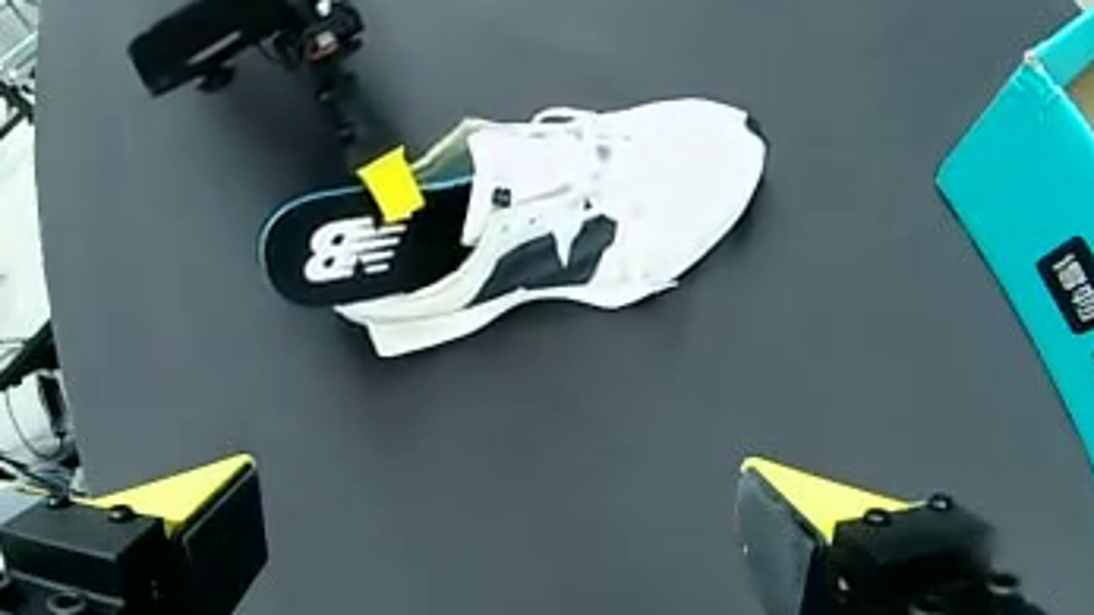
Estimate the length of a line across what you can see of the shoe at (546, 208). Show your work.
Real size ≈ 10.4 cm
Edges: (528, 124), (566, 296)
Size in the image = √((566 − 528)² + (296 − 124)²) = 176 px
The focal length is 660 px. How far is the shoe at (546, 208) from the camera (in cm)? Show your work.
Distance = focal length × real size ÷ size in the image = 660 × 10.4 ÷ 176 = 39.0 cm
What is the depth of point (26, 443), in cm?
90.7
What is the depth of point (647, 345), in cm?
40.4
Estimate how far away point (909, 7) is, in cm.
45.7
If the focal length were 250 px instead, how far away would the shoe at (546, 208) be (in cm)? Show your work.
Distance = focal length × real size ÷ size in the image = 250 × 10.4 ÷ 176 = 14.8 cm
